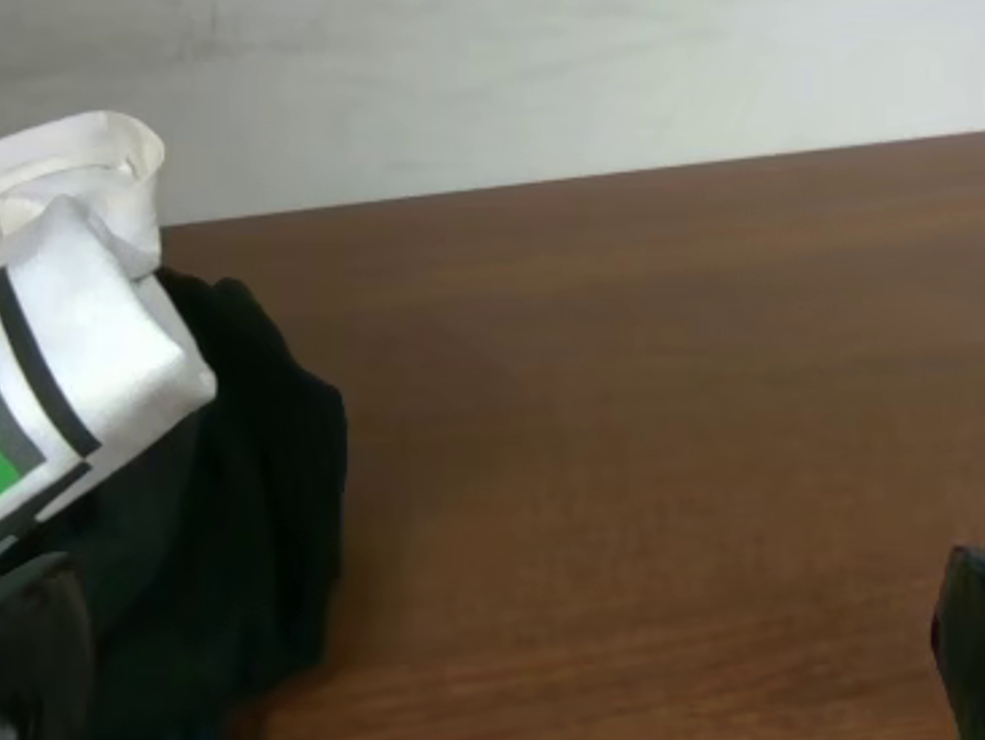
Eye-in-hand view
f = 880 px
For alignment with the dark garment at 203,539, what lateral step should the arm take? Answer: Left by 9.8 centimeters.
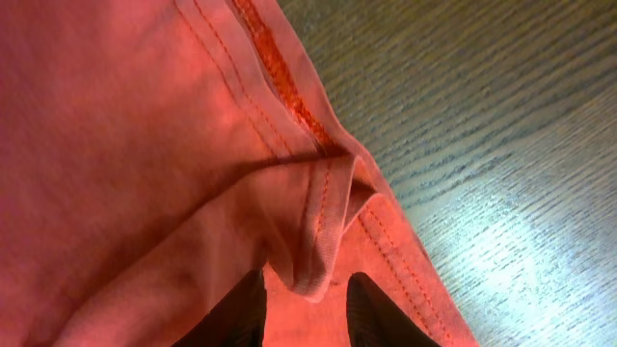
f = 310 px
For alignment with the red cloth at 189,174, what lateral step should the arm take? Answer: Left by 4.6 centimeters.
